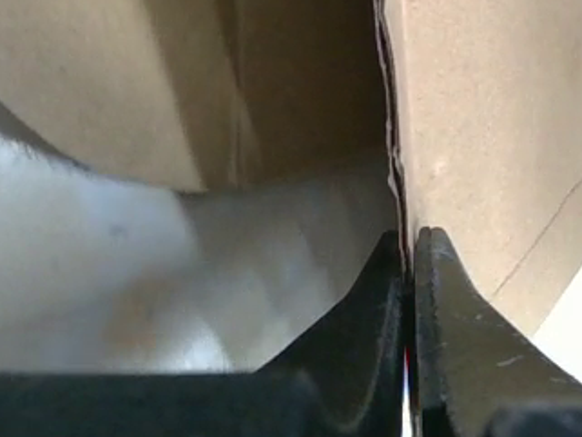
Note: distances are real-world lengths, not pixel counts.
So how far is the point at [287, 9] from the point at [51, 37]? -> 41 millimeters
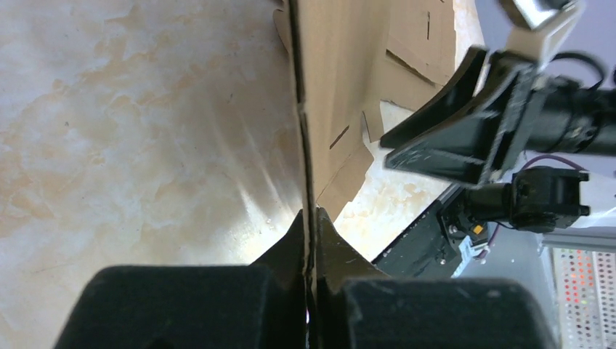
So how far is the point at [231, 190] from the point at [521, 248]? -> 667 millimeters
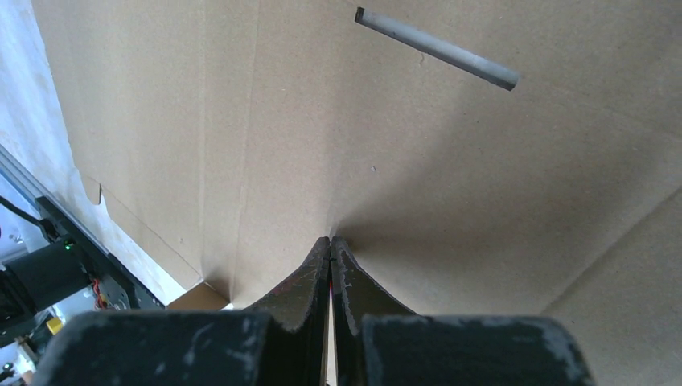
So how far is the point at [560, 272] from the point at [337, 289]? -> 64 millimeters
